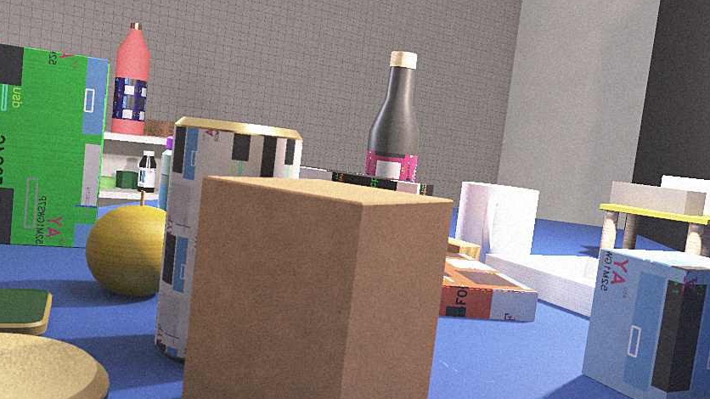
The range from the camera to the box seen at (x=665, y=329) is 32.5 cm.
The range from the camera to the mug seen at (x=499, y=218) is 73.0 cm.
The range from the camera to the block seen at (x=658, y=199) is 87.2 cm.
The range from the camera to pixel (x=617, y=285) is 35.4 cm.
